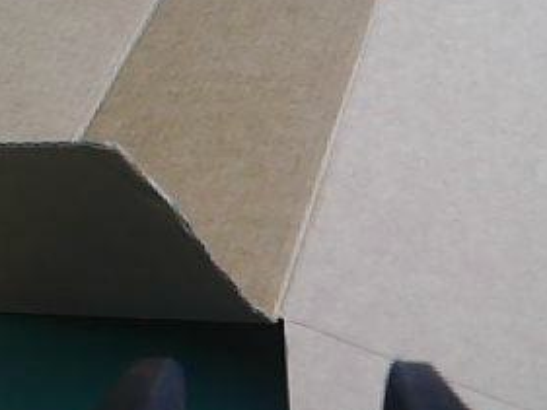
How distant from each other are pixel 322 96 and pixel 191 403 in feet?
0.431

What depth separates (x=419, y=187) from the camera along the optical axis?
0.338 metres

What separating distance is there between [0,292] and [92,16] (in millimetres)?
152

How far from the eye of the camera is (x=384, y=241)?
321mm

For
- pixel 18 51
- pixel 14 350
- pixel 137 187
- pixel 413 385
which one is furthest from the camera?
pixel 18 51

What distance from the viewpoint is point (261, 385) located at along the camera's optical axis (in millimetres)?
286

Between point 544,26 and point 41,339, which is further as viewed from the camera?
point 544,26

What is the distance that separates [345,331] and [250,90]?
0.352 ft

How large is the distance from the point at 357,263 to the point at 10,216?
124mm

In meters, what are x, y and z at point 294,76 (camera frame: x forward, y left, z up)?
(0.365, -0.008, 0.049)

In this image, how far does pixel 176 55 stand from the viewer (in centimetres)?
37.2

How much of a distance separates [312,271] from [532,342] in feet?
0.234

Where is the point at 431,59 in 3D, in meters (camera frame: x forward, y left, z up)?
(0.385, -0.063, 0.059)

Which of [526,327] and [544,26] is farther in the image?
[544,26]

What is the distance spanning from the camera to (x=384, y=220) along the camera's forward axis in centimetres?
32.6

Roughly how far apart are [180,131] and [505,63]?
13.7 cm

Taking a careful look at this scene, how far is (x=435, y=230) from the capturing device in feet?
1.069

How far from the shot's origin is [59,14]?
1.278 feet

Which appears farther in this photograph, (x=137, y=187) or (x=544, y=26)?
(x=544, y=26)

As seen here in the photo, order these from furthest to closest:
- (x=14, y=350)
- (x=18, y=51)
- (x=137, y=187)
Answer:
(x=18, y=51), (x=14, y=350), (x=137, y=187)

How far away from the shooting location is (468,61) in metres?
0.385

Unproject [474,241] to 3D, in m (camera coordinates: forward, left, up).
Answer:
(0.324, -0.067, -0.012)

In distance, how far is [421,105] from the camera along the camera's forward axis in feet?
1.201
